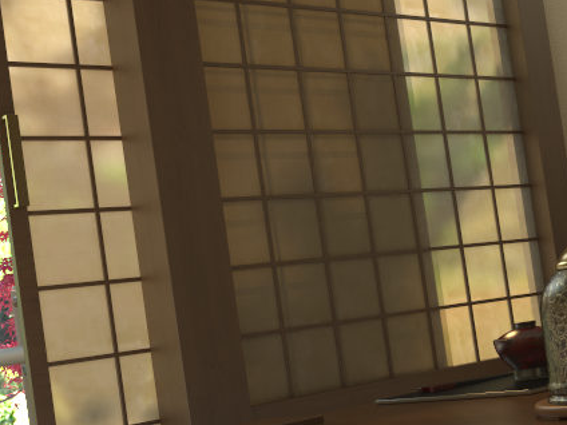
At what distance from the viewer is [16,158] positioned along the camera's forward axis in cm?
394

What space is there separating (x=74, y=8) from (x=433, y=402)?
9.67ft

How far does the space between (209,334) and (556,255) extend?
193 cm

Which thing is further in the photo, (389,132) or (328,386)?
(389,132)

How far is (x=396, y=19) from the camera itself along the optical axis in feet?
16.5

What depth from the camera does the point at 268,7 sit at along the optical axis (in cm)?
462

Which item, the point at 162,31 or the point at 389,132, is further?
the point at 389,132

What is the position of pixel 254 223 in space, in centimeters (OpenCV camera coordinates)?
(-10, 4, 441)

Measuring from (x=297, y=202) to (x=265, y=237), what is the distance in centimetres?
22

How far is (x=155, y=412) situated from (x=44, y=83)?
1.18m

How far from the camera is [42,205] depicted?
159 inches

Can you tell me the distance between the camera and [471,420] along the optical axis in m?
1.28

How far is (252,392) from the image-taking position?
4.28 meters

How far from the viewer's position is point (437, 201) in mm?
5019

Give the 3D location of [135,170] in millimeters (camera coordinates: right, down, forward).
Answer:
(-506, -144, 4178)

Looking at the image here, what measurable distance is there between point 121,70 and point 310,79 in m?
0.82

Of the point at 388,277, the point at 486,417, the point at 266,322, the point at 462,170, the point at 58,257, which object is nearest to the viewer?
the point at 486,417

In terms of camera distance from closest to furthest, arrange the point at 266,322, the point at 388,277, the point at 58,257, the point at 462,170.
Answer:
the point at 58,257 → the point at 266,322 → the point at 388,277 → the point at 462,170

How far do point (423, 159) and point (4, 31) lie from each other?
1.82m

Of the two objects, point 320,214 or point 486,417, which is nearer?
point 486,417

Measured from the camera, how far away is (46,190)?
13.3 ft

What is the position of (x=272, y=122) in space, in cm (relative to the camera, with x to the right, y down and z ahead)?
(-4, -34, 454)

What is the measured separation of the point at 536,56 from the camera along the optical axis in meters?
5.44
